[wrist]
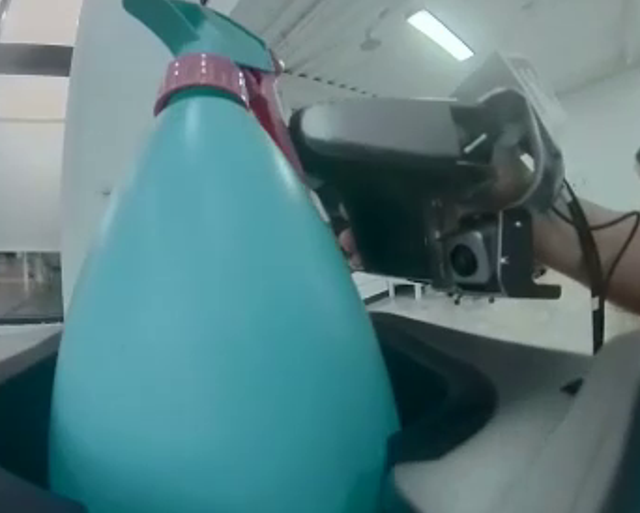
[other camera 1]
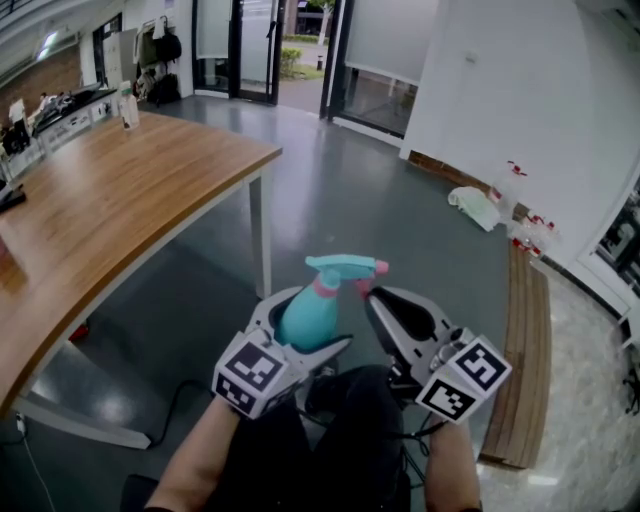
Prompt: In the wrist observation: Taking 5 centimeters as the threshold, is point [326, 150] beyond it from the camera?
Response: yes

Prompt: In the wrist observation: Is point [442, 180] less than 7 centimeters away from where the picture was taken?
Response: no

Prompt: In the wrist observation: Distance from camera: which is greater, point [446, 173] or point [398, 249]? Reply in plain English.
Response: point [398, 249]

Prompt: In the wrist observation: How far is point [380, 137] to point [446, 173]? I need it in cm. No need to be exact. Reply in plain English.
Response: ~3 centimeters

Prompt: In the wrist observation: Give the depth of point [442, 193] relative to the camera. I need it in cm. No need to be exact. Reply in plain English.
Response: That's 12 centimeters.

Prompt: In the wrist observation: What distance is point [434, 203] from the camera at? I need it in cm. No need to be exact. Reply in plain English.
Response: Around 12 centimeters.

